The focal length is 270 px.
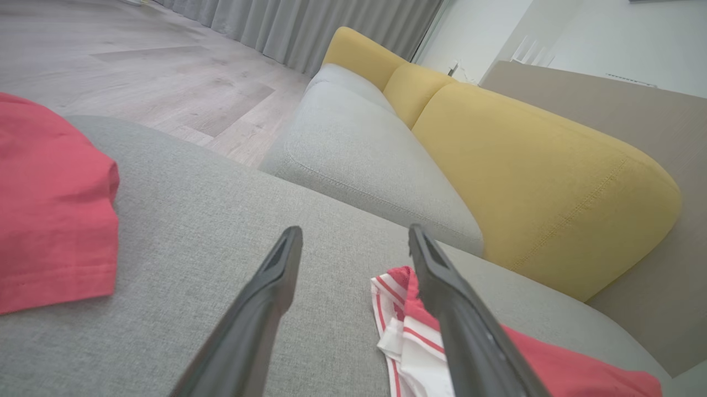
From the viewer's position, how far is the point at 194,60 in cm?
179.7

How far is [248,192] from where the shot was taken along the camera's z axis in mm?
305

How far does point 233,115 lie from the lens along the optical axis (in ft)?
4.512

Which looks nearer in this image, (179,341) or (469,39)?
(179,341)

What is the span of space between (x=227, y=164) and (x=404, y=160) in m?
0.502

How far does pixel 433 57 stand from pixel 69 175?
3030 millimetres

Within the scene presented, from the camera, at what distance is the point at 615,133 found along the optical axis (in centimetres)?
82.4

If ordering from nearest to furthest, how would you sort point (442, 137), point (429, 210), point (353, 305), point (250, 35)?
point (353, 305)
point (429, 210)
point (442, 137)
point (250, 35)

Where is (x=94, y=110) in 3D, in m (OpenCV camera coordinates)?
(-0.891, -0.347, 0.886)

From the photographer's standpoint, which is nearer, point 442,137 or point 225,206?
point 225,206

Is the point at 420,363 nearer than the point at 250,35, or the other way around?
the point at 420,363

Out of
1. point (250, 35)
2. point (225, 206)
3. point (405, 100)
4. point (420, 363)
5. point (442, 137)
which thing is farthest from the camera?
point (250, 35)

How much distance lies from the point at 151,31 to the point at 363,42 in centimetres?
168.5

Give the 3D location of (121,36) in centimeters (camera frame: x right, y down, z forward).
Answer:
(-140.3, -105.4, 154.6)

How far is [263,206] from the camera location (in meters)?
0.293

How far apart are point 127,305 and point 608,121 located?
1.256 metres

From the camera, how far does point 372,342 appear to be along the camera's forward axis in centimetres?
21.0

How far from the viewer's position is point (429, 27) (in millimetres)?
3105

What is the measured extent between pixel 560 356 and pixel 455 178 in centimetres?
74.9

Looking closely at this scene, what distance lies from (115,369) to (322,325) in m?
0.122

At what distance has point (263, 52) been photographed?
10.413 ft

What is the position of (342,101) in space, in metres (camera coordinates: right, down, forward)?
(-0.044, -0.426, 1.045)

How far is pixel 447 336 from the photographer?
0.241ft
